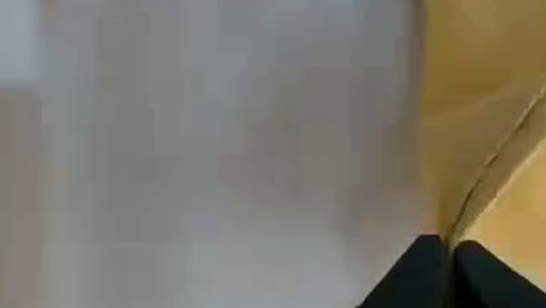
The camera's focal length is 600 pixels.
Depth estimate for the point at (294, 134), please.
16.7 centimetres

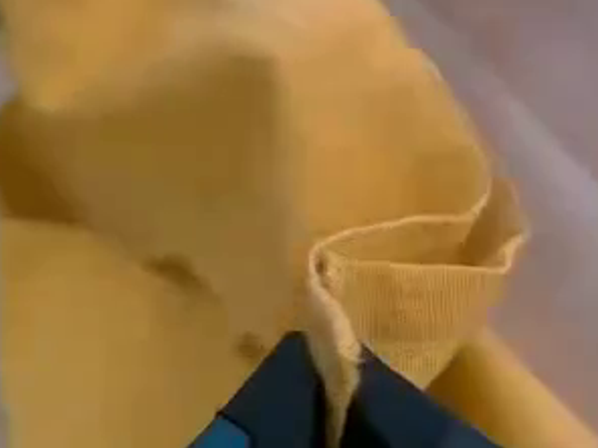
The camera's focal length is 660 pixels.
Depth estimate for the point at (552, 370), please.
15.3 centimetres

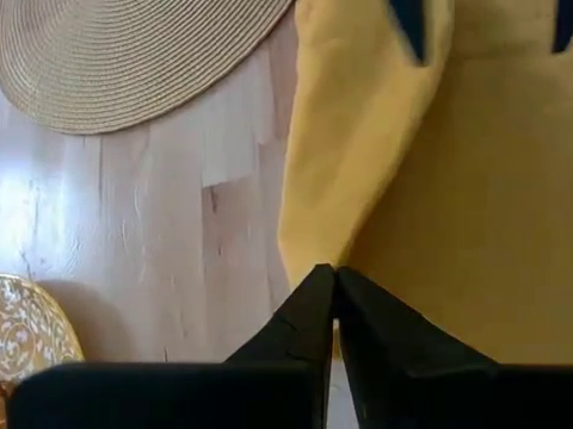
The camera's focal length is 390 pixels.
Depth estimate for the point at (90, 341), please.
27.2 centimetres

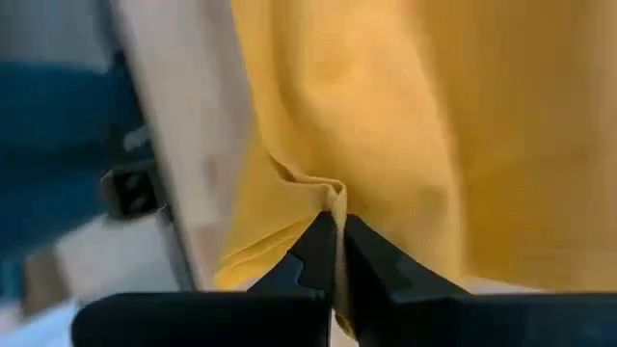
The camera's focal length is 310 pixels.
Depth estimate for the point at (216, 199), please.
24.9 centimetres

